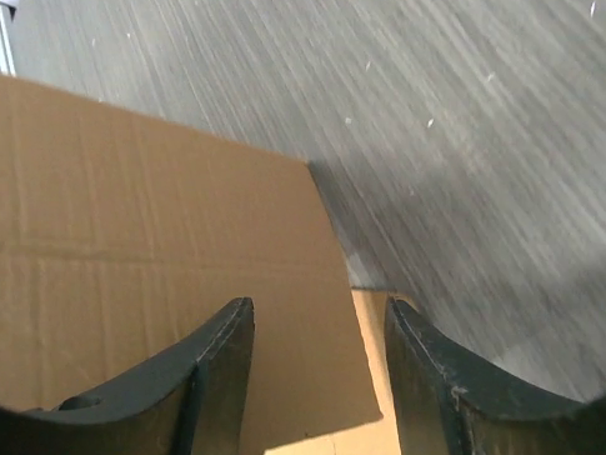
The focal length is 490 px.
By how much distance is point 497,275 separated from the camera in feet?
0.55

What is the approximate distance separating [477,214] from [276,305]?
0.08m

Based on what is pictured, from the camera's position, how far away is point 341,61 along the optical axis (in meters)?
0.23

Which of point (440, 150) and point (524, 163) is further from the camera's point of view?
point (440, 150)

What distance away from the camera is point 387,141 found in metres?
0.20

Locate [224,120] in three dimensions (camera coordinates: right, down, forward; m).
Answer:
(-0.045, -0.062, 0.289)

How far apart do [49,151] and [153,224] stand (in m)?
0.04

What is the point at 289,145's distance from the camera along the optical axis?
9.76 inches

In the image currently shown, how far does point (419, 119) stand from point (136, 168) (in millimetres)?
107

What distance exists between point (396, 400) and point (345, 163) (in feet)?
0.41

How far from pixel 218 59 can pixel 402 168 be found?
154 mm

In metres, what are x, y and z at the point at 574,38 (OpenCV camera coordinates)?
(0.086, -0.060, 0.153)

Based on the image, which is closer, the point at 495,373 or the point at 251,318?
the point at 495,373

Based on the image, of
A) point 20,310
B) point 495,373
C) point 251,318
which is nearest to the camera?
point 495,373

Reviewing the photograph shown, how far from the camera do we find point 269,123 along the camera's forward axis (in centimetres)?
25.9

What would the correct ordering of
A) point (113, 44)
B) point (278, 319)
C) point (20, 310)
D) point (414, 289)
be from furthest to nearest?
1. point (113, 44)
2. point (414, 289)
3. point (278, 319)
4. point (20, 310)

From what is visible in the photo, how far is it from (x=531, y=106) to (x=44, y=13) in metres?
0.54

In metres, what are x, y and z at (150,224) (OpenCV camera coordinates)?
(-0.047, -0.001, 0.152)

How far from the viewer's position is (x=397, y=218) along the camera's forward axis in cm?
19.9

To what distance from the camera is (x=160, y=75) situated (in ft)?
1.13

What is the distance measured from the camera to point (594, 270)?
145 mm

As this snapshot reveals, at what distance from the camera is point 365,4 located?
8.51 inches

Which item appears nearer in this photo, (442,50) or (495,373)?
(495,373)
